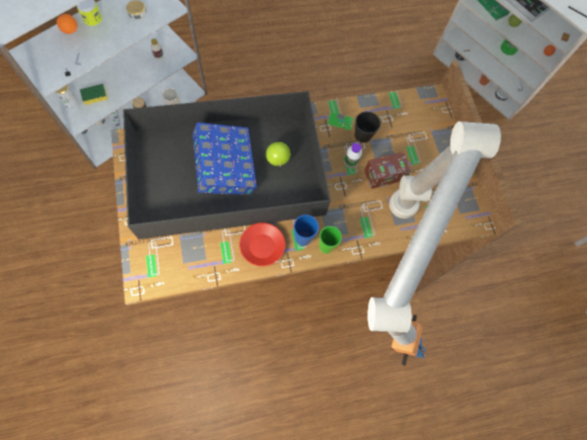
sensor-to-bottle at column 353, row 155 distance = 1.48 meters
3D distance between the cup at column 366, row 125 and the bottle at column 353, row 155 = 0.18 meters
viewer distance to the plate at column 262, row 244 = 1.43 meters
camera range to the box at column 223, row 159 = 1.43 meters
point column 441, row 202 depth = 0.97 meters
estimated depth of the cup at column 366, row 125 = 1.59 meters
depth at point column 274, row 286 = 2.33 meters
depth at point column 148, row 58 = 2.40 meters
